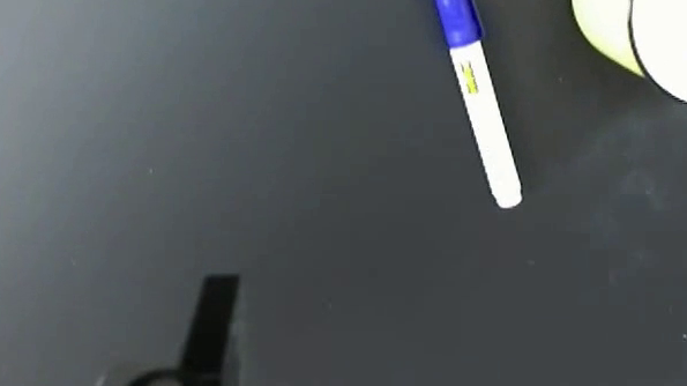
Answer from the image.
> From this vantage point, how far off is the desk at <127, 135>? (in cm) Answer in JSON.
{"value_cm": 44.8}
> please estimate depth for the spot at <67, 114>
(in cm) Answer in JSON.
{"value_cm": 44.1}
> Can you estimate how far the desk at <127, 135> is from the spot at <122, 341>? (in cm) Answer in JSON.
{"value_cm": 12.5}
> Is the spot at <64, 39> out past 90 cm from the camera? Answer in JSON.
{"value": false}
> What's the depth to the marker at <479, 99>? (in cm) Answer in JSON.
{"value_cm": 45.0}
> Estimate the real-world distance between the spot at <207, 15> and the marker at <479, 99>. (in cm) Answer in JSON.
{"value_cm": 14.9}
